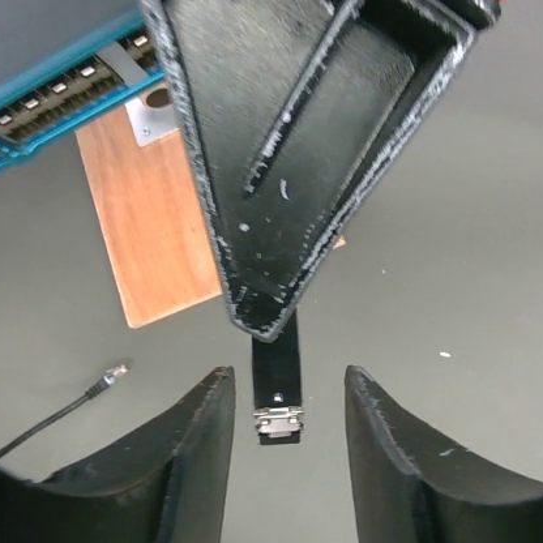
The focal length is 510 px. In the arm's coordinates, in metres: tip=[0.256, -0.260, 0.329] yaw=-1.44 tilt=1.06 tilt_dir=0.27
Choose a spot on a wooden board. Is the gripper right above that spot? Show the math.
Wooden board: pixel (145, 201)
Spot straight below the gripper: (288, 379)
Error right in the image: about -0.221 m
Error up in the image: about 0.191 m
Image right, in the arm's axes = (cos(yaw), sin(yaw)) = (cos(-1.44), sin(-1.44)) = (0.130, -0.991)
Image up, in the arm's axes = (-sin(yaw), cos(yaw)) = (0.991, 0.130)
Move = error right * image right + error up * image up = -0.221 * (0.130, -0.991) + 0.191 * (0.991, 0.130) = (0.161, 0.244) m
New position = tip + move = (0.256, -0.260) + (0.161, 0.244) = (0.417, -0.016) m
Distance to move = sqrt(0.161^2 + 0.244^2) = 0.292 m
Lined up (within 0.02 m)? 0.292 >= 0.02, so no
